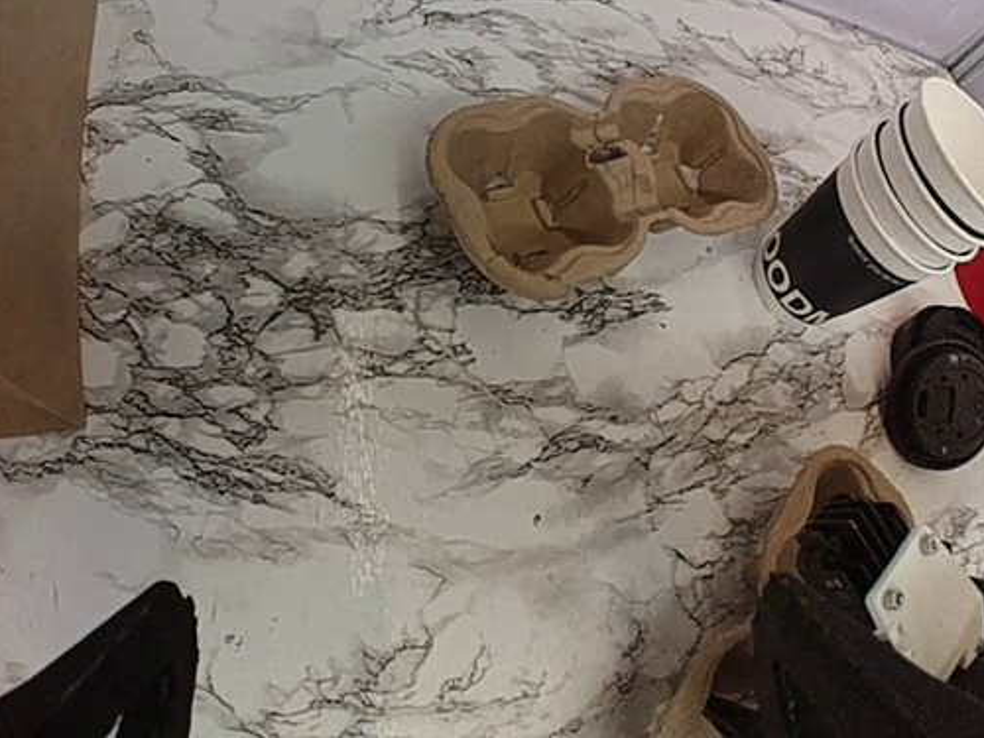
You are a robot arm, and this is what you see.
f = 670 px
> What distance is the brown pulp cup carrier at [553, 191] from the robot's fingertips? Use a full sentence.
From the fingertips, the distance to the brown pulp cup carrier at [553, 191] comes to 289 mm.
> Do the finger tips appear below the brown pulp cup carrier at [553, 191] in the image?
Yes.
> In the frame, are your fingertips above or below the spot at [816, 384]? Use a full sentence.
In the frame, the fingertips are below the spot at [816, 384].
